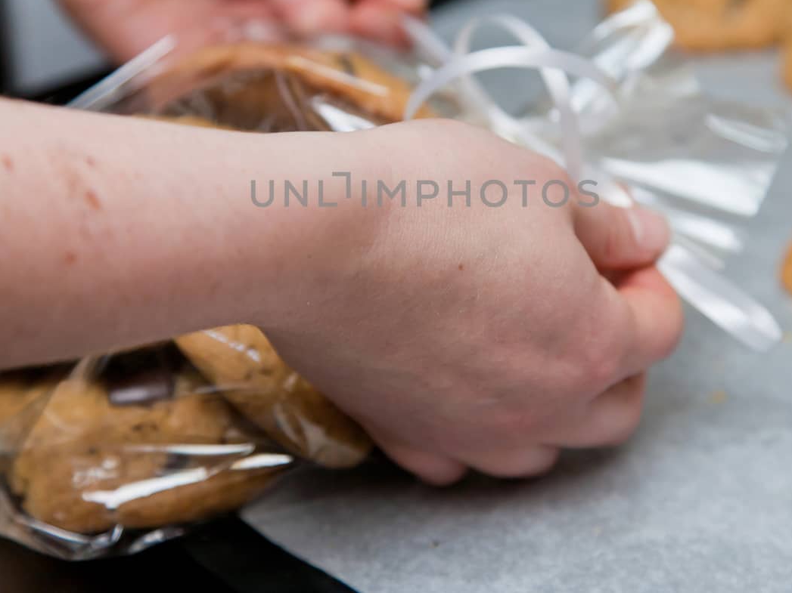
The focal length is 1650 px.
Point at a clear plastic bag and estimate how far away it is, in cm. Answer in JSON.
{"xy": [231, 377], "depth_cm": 38.9}
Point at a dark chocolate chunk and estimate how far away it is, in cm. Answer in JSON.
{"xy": [141, 375], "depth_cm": 39.5}
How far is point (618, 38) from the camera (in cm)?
48.2
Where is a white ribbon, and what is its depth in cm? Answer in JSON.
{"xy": [579, 115], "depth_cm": 45.0}
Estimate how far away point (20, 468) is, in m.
0.389
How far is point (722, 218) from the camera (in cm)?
45.2
